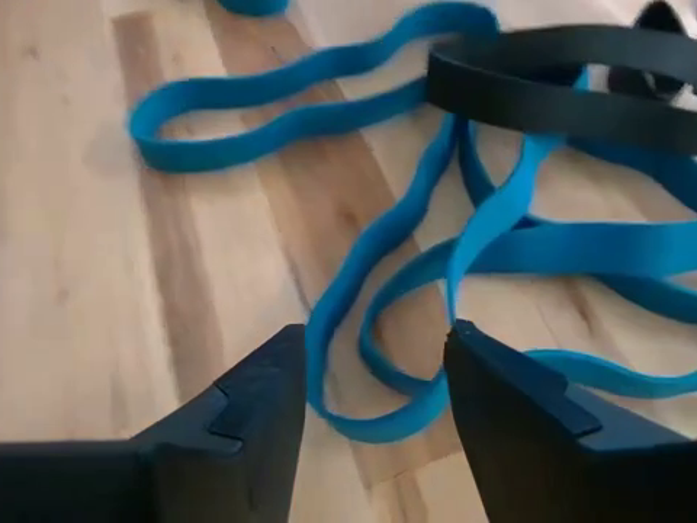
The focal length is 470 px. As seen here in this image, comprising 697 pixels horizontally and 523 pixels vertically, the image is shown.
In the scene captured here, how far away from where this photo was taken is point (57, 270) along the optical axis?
15.7 cm

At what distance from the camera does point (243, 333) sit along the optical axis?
0.15 m

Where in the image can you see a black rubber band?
(590, 80)

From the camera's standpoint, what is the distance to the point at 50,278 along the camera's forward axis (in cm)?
15.6

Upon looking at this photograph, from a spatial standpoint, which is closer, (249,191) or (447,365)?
(447,365)

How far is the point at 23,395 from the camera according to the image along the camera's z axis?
0.452 feet

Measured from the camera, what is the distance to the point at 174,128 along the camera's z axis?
0.611 ft

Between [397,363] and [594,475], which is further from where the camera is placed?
[397,363]

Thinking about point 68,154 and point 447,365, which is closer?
point 447,365

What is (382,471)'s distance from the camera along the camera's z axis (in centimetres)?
12.9

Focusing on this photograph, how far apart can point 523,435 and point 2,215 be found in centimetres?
18.6

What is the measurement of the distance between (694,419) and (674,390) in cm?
1.1

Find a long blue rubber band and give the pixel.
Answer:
[501, 249]

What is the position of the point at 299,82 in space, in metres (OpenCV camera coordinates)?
(-0.020, -0.074, 0.193)

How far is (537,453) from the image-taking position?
6.7 cm

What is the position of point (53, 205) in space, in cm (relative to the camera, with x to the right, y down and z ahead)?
(-10.9, -2.1, 17.0)

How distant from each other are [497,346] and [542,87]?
0.10 metres

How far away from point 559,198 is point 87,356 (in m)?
0.17

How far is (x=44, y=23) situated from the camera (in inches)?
8.62
